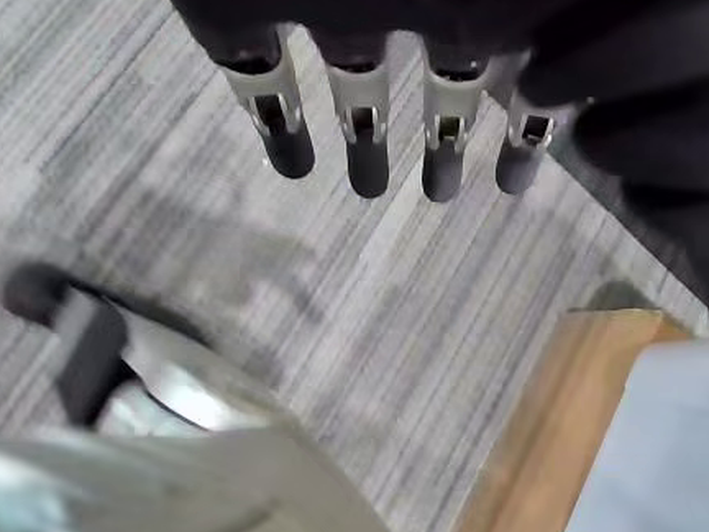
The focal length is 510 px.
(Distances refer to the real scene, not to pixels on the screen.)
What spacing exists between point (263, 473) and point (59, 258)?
0.41 metres

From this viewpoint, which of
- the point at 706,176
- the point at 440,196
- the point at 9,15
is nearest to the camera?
the point at 706,176

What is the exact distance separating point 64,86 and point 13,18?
0.07 meters

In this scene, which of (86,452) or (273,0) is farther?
(86,452)

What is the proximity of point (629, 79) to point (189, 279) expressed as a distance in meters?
0.57

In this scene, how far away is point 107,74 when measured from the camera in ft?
1.95

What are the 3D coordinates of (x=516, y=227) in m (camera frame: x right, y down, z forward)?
(0.239, -0.057, 0.746)

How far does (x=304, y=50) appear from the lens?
66.8 cm

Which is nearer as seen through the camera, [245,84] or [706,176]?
[706,176]

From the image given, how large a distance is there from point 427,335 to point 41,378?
1.437 feet

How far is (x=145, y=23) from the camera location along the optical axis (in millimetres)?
612

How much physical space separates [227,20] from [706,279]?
0.09 m

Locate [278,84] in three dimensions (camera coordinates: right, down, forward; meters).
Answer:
(-0.017, -0.042, 0.131)

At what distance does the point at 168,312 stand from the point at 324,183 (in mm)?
239

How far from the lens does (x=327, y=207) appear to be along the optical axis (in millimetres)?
657

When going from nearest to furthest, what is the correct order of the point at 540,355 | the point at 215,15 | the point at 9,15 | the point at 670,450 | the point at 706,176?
the point at 706,176, the point at 215,15, the point at 670,450, the point at 9,15, the point at 540,355

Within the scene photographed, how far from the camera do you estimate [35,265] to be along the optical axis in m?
0.55

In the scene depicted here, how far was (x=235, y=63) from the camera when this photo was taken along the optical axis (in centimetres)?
11.9

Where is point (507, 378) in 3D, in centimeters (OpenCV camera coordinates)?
(22.6, 16.4, 71.8)

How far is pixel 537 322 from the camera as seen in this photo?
744 millimetres

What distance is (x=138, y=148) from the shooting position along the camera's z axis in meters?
0.60

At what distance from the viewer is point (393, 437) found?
655 millimetres

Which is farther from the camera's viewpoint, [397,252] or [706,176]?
[397,252]
